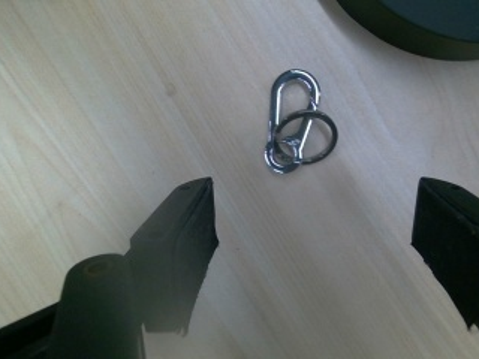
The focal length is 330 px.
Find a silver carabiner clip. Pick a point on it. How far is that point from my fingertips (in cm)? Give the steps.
Where the fingertips would meet: pixel (311, 198), depth ≈ 11.2 cm
Silver carabiner clip: pixel (285, 166), depth ≈ 15.7 cm
Ahead = object depth - fingertip depth = 15.7 - 11.2 = 4.5 cm
Right of the fingertips ≈ -0.9 cm
Down from the fingertips ≈ -1.2 cm
Straight-line distance = sqrt(ahead^2 + right^2 + down^2) = sqrt(4.5^2 + (-0.9)^2 + (-1.2)^2) = 4.7 cm
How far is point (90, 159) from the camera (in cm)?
16.2
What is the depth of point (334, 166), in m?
0.159
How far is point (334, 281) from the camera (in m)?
0.166
